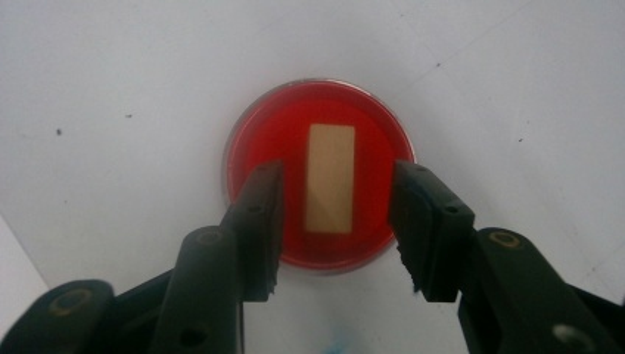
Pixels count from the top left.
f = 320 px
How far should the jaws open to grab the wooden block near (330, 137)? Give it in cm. 1.5
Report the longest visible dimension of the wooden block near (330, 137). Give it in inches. 1.4
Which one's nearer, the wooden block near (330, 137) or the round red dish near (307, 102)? wooden block
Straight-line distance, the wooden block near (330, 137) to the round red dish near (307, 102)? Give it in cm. 3.1
